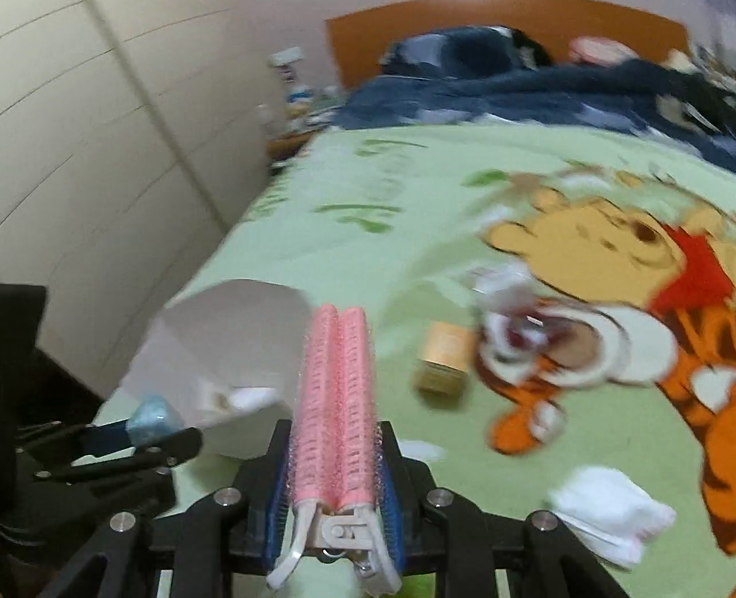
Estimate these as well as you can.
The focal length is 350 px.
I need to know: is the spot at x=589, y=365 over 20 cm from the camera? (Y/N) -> Y
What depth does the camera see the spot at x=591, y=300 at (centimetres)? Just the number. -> 40.4
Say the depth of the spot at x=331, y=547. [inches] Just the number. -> 2.6
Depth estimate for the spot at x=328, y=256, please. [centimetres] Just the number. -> 60.4
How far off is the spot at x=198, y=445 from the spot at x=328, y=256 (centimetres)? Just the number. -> 45.5
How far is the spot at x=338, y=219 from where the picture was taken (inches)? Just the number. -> 26.7
